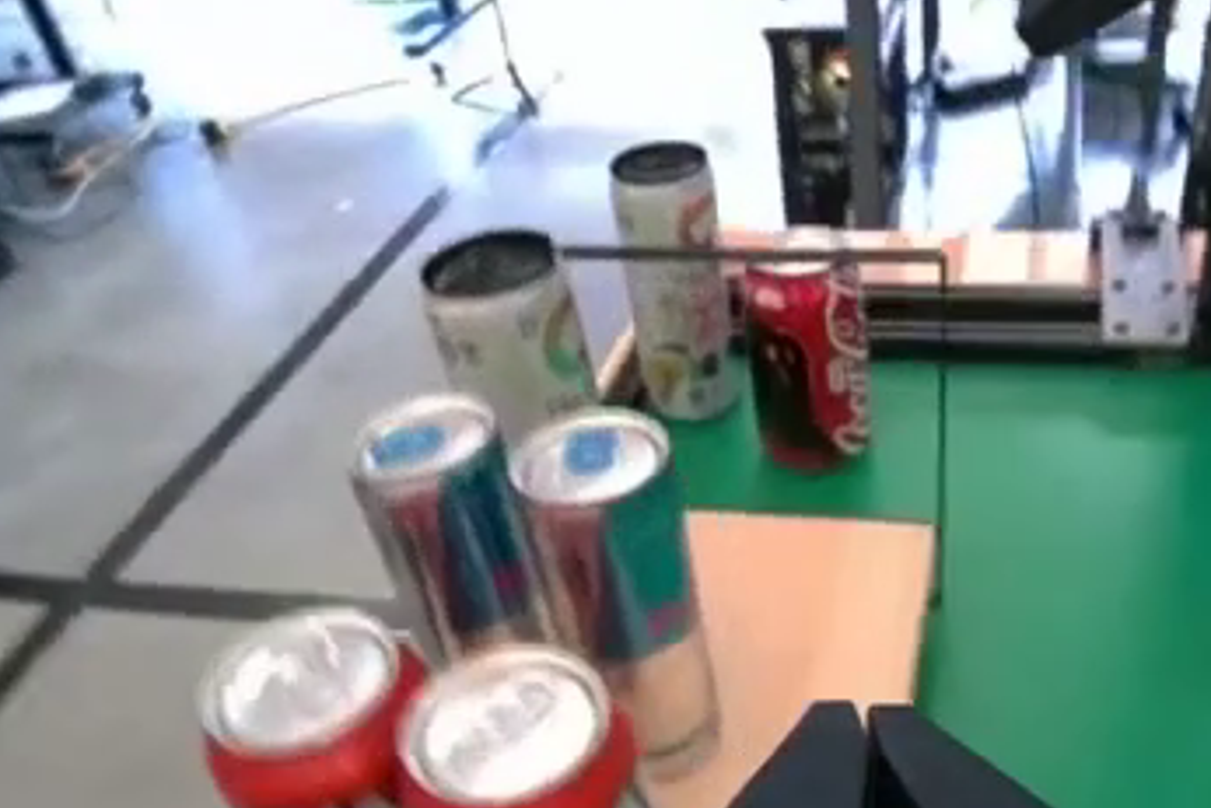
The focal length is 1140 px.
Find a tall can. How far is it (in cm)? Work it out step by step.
Location: (593, 470)
Edges: (553, 613), (692, 576)
Size in pixels = sqrt((692 - 553)^2 + (613 - 576)^2) = 144 px
Real size: about 4.8 cm
Depth = focal length * real size / size in pixels = 1140 * 4.8 / 144 = 38.0 cm
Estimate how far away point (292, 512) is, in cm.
194.4
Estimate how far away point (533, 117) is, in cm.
339.3
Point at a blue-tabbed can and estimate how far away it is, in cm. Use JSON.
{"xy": [432, 487], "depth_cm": 37.4}
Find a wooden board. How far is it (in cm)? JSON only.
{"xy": [820, 617], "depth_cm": 49.6}
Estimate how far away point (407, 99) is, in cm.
362.7
